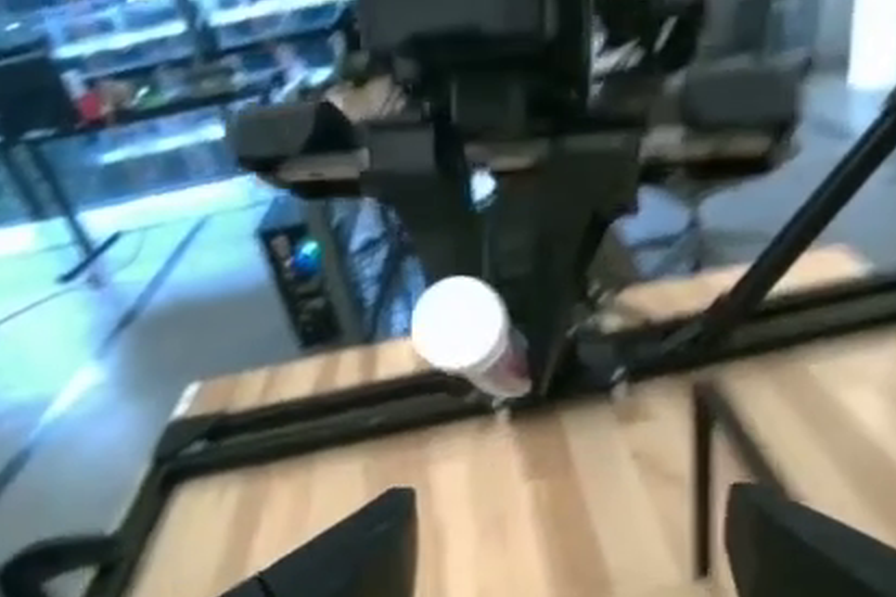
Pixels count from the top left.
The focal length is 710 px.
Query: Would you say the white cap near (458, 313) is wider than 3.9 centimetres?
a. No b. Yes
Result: a. No
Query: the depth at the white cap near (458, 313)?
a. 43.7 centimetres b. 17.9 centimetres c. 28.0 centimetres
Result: b. 17.9 centimetres
